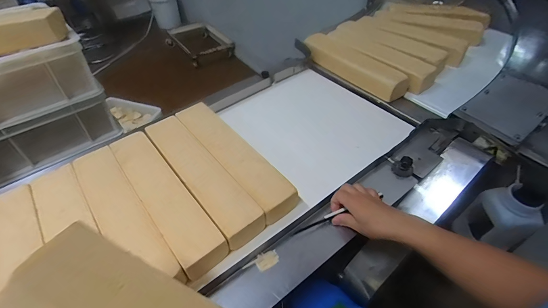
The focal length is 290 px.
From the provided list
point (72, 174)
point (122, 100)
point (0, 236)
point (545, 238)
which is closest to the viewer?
point (0, 236)

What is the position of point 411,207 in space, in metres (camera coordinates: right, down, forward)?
(0.304, 0.119, 0.646)

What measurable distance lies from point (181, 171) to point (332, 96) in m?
0.54

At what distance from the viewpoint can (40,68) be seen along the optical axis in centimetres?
66.3

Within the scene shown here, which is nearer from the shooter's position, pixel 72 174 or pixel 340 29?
pixel 72 174

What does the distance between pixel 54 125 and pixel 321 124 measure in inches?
30.50

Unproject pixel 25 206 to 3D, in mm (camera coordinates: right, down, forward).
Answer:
(-447, 95, 527)

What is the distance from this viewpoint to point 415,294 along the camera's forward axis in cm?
111.9

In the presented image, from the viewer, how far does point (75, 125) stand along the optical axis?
79.2 centimetres

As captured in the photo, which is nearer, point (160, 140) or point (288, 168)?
point (160, 140)

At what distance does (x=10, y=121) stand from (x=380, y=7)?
1211 mm

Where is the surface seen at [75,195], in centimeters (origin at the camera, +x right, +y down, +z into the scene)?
(-36.7, 7.7, 54.2)

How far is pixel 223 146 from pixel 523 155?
0.68 m

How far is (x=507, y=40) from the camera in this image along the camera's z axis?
1.24 metres

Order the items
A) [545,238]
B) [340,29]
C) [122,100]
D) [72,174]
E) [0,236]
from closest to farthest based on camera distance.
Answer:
[0,236] < [72,174] < [340,29] < [545,238] < [122,100]

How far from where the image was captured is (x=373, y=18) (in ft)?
3.56

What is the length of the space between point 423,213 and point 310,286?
31.4 centimetres

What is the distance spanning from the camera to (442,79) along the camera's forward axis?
1102 millimetres

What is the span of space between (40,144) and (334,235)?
77.4 centimetres

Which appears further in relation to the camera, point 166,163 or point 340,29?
point 340,29

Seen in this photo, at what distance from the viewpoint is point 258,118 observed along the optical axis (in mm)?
1111

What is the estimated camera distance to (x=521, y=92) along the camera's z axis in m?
0.83

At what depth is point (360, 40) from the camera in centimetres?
91.9
